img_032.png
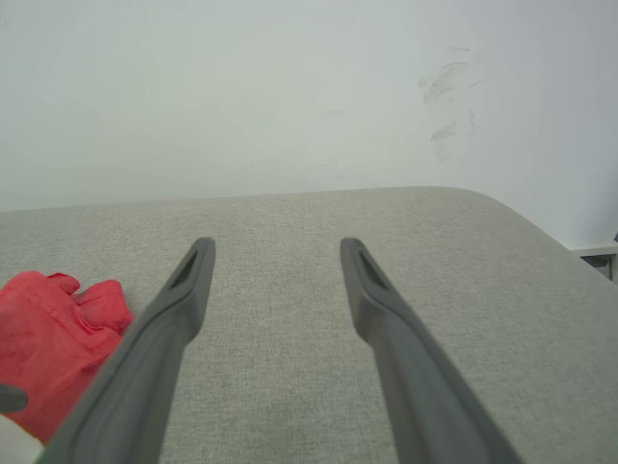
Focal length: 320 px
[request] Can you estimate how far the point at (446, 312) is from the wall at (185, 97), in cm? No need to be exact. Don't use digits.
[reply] fifty-three centimetres
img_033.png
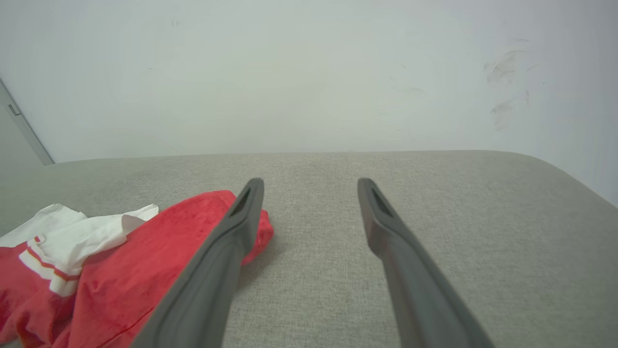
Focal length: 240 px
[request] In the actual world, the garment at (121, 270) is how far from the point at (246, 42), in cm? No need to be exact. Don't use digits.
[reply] fifty-three centimetres
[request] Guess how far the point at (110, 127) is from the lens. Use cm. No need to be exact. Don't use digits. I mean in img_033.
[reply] seventy-one centimetres
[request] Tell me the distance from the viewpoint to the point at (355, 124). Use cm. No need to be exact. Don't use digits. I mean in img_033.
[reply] sixty-one centimetres
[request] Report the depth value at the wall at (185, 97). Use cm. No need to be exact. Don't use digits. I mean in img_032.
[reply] fifty-four centimetres
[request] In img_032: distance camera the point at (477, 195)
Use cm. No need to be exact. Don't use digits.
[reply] forty-seven centimetres
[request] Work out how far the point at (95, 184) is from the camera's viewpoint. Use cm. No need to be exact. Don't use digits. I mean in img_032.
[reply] fifty-nine centimetres
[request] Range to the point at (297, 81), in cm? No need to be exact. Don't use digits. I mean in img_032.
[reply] fifty-five centimetres
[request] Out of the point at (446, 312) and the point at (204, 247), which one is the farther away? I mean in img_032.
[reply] the point at (446, 312)
